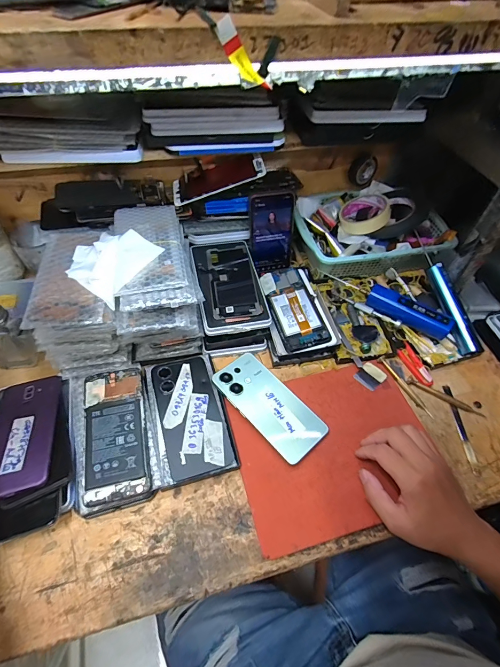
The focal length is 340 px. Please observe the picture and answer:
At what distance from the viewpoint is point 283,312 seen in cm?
53.3

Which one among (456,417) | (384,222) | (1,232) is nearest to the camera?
(456,417)

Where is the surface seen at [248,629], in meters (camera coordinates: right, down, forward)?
(-0.003, 0.413, 0.476)

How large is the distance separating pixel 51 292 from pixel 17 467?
0.20m

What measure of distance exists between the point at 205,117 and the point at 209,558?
1.712 ft

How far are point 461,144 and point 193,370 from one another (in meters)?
0.52

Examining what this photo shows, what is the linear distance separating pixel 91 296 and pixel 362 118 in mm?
441

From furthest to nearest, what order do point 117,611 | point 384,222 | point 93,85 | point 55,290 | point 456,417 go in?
1. point 384,222
2. point 456,417
3. point 55,290
4. point 117,611
5. point 93,85

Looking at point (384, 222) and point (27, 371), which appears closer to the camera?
point (27, 371)

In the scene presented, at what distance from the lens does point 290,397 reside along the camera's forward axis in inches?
18.30

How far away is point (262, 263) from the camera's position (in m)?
0.61

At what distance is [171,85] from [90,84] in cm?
5.6

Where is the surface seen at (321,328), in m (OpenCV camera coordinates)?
(0.107, -0.008, 0.513)

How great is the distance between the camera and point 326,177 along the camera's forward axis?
0.63 m

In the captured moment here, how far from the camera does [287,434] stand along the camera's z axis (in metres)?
0.43

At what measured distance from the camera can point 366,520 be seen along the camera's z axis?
382 millimetres

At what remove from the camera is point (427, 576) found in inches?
19.28

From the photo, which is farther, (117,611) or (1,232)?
(1,232)

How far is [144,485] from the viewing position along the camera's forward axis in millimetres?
382

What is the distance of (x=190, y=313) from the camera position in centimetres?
45.0

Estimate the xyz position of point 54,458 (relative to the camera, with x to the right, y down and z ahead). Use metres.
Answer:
(-0.223, 0.143, 0.390)

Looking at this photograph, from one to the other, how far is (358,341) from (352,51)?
38.5cm

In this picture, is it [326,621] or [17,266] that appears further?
[17,266]
